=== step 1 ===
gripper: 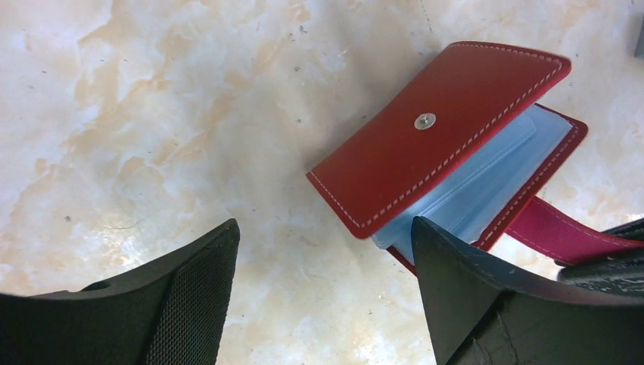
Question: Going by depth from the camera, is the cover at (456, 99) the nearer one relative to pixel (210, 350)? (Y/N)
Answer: N

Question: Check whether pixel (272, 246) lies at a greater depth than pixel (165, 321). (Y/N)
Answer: Y

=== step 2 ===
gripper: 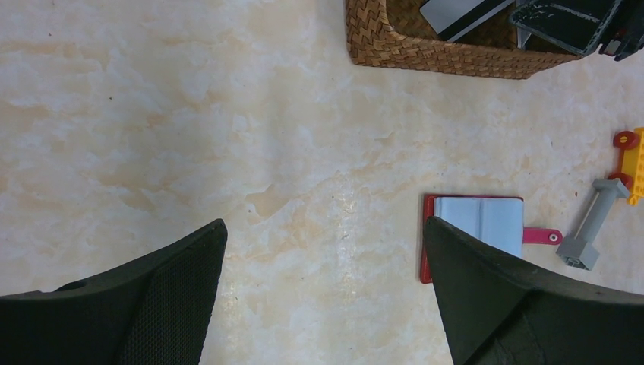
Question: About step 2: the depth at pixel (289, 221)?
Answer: 0.33 m

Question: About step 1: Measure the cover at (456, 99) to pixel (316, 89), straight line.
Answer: 0.07 m

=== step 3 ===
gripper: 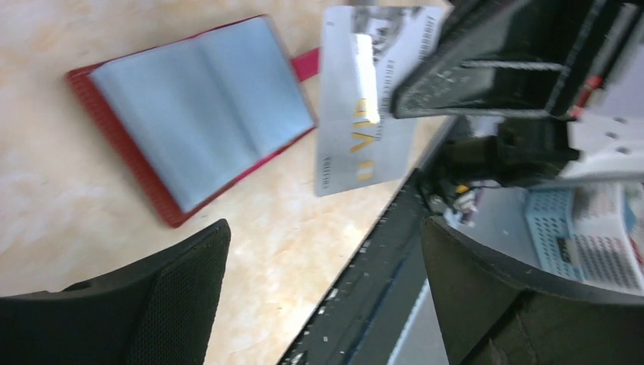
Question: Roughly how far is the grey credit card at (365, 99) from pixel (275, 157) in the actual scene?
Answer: 0.14 m

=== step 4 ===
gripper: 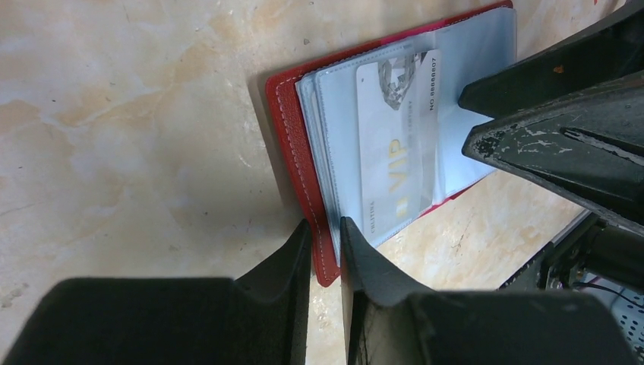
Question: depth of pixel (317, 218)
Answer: 0.15 m

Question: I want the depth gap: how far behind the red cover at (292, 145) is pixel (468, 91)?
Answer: 0.04 m

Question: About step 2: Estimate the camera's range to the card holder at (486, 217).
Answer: 0.40 m

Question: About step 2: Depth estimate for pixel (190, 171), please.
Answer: 0.30 m

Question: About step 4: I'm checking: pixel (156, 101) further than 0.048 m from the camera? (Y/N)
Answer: Y

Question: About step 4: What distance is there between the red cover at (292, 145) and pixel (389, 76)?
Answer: 0.05 m

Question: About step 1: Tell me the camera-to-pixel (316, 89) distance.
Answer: 0.17 m

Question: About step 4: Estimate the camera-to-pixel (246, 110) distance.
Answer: 0.12 m

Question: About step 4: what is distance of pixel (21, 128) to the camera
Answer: 0.09 m

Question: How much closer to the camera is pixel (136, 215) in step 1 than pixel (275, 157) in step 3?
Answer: 0.12 m

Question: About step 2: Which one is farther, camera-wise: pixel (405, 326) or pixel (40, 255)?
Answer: pixel (405, 326)

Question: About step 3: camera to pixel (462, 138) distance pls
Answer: 0.51 m

